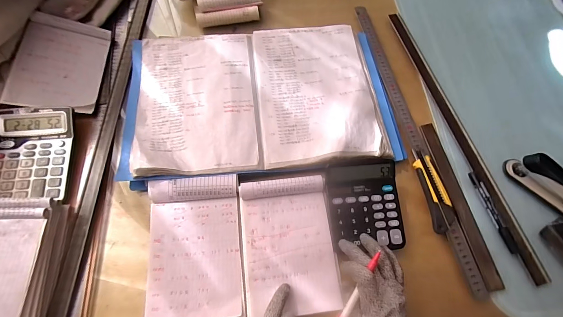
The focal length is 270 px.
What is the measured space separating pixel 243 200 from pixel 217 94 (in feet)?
0.677

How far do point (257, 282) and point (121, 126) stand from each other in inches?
14.25

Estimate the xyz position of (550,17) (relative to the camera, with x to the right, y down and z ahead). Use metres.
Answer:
(0.626, -0.328, 0.635)

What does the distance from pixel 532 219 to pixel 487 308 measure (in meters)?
0.177

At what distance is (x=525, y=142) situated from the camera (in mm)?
519

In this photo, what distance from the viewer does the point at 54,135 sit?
487 mm

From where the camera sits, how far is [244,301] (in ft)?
1.279

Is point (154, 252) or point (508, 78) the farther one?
point (508, 78)

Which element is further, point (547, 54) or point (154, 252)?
point (547, 54)

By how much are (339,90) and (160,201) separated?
370mm

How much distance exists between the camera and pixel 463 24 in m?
0.634

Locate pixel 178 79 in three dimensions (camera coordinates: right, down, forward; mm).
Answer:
(-202, -154, 534)

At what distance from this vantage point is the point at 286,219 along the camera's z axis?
435mm

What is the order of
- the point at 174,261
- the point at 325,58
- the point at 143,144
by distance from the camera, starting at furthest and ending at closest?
the point at 325,58 → the point at 143,144 → the point at 174,261

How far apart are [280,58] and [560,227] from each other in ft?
1.834

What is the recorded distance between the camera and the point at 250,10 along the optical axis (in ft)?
1.954

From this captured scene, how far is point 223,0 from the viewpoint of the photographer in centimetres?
59.0

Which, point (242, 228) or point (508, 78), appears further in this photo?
point (508, 78)

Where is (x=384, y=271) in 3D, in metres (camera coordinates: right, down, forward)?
(0.135, 0.149, 0.358)

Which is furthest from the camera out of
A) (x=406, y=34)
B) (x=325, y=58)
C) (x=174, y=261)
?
(x=406, y=34)

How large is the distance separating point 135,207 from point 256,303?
0.249m

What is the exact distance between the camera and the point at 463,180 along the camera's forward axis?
48.3 centimetres

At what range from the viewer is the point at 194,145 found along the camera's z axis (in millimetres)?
466
